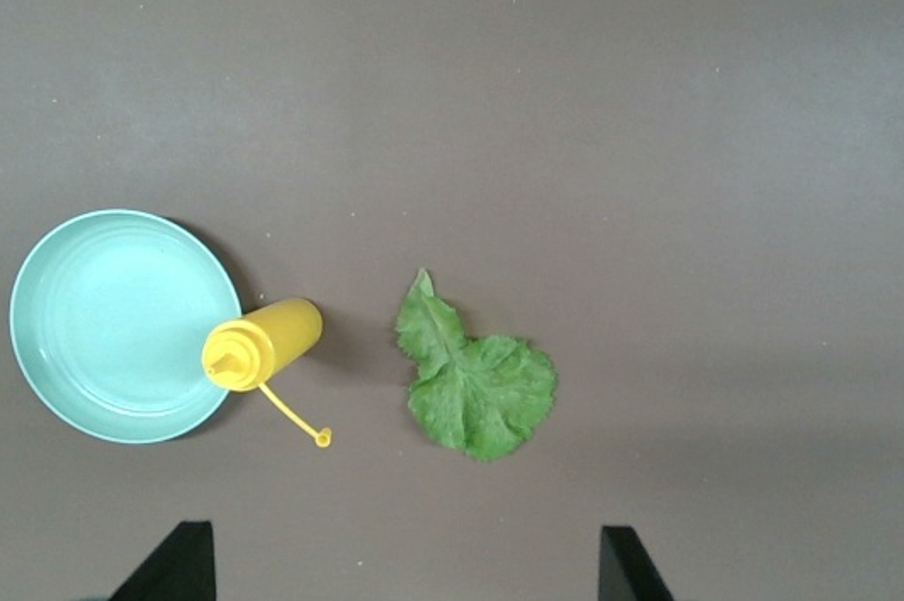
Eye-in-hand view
Prompt: Reading this photo left to right like a line of text, which comes first, the leaf or the yellow bottle at column 250, row 348?
Response: The yellow bottle

Prompt: Suppose the yellow bottle at column 250, row 348 and a cup placed at the exact middle of the image trade positions. Which way does the cup travel, right or left?
Response: Left

